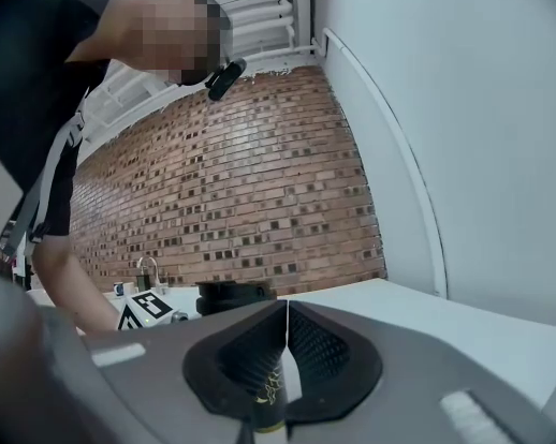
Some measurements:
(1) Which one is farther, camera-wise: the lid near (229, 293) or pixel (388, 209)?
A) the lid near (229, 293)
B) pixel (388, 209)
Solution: B)
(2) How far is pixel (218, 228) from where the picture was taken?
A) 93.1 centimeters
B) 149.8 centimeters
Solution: A)
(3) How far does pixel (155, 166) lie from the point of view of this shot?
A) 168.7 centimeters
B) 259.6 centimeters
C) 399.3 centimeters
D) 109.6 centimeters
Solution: D)
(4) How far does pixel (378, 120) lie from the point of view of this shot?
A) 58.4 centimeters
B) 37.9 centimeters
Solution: A)
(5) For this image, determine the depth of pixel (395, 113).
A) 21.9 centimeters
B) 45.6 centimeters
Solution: B)
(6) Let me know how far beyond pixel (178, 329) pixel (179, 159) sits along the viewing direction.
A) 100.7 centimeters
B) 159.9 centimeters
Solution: A)
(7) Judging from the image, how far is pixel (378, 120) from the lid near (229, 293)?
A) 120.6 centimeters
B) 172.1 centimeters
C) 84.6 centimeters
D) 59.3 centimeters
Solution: C)
